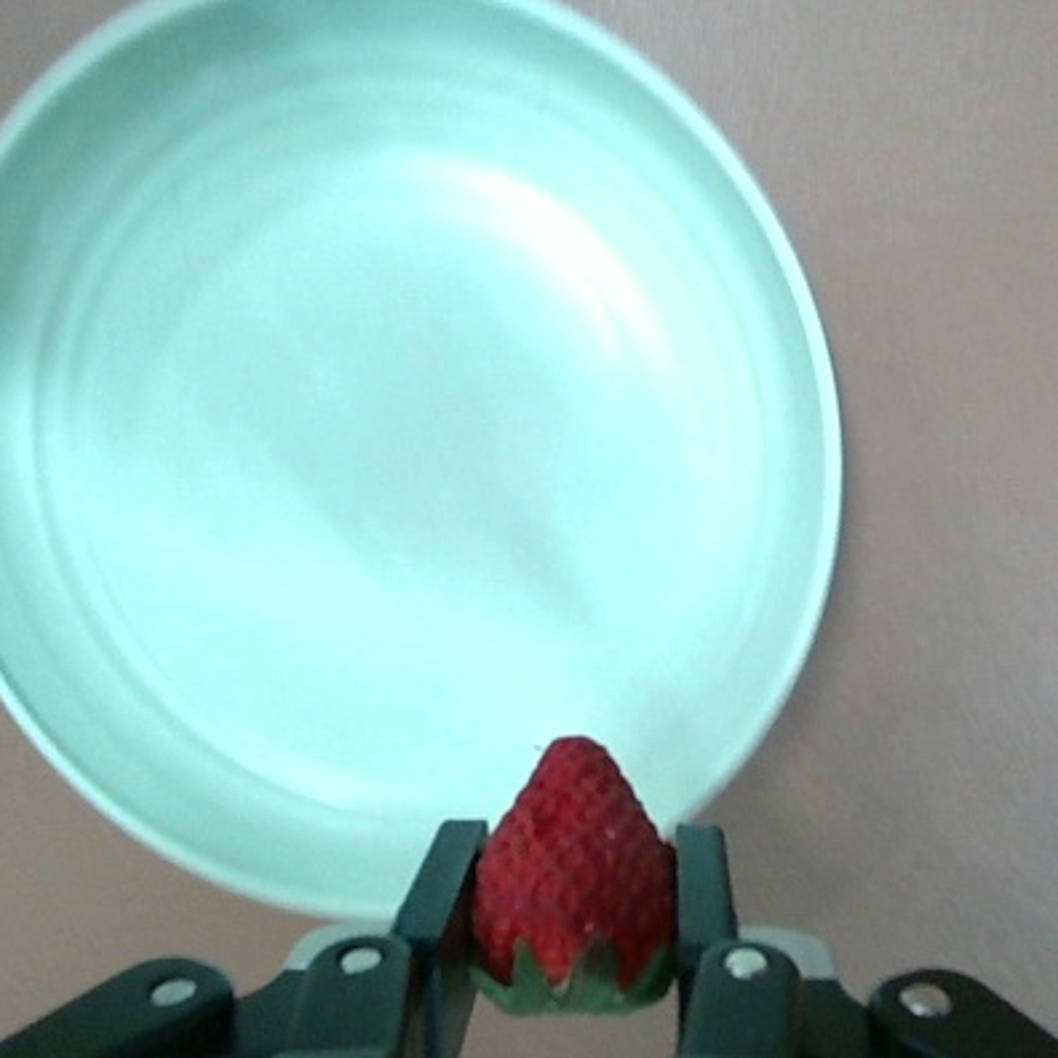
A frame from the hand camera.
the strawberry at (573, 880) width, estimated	2.8 cm
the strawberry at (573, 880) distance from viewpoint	13.2 cm
